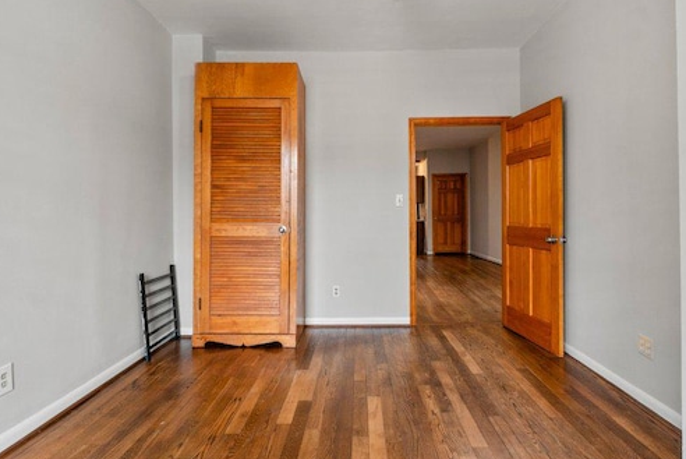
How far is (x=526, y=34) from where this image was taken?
3405mm

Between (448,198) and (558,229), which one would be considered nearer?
(558,229)

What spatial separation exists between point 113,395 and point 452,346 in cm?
234

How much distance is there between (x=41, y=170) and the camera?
2092mm

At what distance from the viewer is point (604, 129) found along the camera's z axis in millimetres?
2472

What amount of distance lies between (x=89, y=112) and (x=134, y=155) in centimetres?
53

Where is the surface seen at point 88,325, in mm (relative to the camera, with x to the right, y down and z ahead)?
(-1524, 574, 2483)

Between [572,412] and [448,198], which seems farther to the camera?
[448,198]

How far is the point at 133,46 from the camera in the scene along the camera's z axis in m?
2.93

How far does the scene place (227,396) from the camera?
2.37 metres

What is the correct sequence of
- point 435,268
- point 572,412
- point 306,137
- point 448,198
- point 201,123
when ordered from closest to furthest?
1. point 572,412
2. point 201,123
3. point 306,137
4. point 435,268
5. point 448,198

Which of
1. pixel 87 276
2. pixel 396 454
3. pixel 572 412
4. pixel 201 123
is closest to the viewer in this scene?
pixel 396 454

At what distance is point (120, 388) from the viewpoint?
2.54 m

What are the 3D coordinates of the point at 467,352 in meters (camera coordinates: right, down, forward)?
(0.95, 0.93, 3.02)

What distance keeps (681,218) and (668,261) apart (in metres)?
0.64

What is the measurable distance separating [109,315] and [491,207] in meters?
7.19

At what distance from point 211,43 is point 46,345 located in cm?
277

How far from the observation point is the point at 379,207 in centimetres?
382

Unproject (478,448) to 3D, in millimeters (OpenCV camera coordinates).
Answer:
(608, 972, 1784)

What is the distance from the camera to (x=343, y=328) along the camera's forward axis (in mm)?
3761

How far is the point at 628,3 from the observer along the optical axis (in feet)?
7.26

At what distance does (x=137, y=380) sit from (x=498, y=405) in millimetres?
2227

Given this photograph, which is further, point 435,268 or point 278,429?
point 435,268
